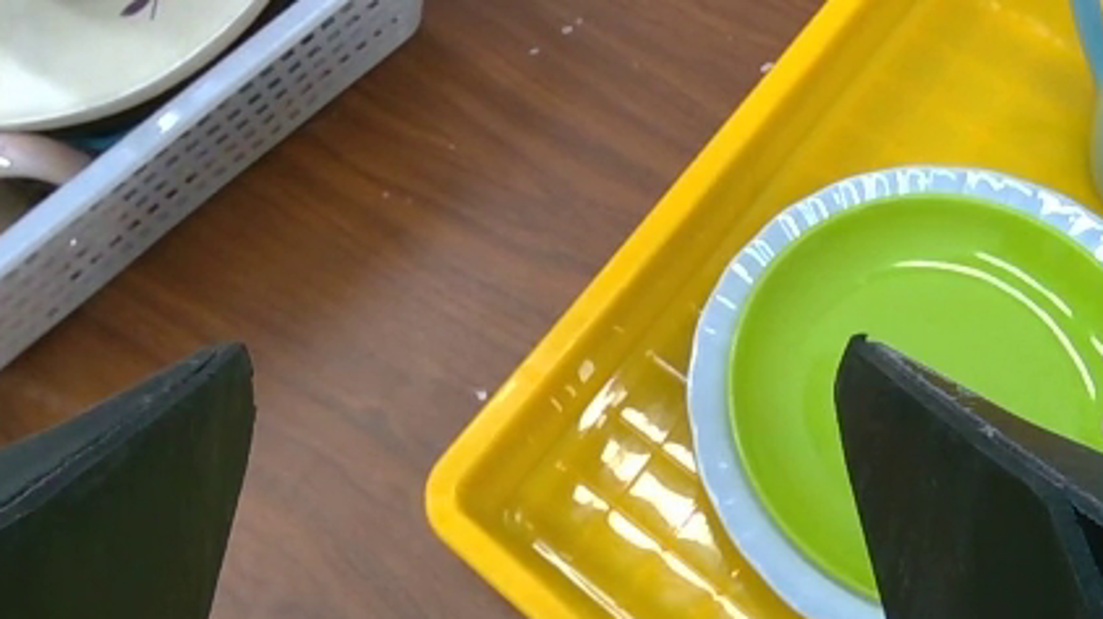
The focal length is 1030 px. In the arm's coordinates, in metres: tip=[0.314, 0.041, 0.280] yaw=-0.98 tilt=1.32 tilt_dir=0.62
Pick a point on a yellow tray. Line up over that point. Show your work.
Yellow tray: at (939, 56)
Where the gripper would land: (640, 581)
Offset right in the image ≈ 0.140 m
Offset up in the image ≈ 0.218 m
Image right, in the arm's axes = (cos(yaw), sin(yaw)) = (cos(-0.98), sin(-0.98)) = (0.557, -0.830)
Image up, in the arm's axes = (-sin(yaw), cos(yaw)) = (0.830, 0.557)
Move = offset right × image right + offset up × image up = 0.140 × (0.557, -0.830) + 0.218 × (0.830, 0.557) = (0.259, 0.005) m
Target = tip + move = (0.314, 0.041) + (0.259, 0.005) = (0.573, 0.046) m
Distance to move = √(0.259² + 0.005²) = 0.259 m
Lined up before moving (within 0.02 m)? 0.259 ≥ 0.02, so no
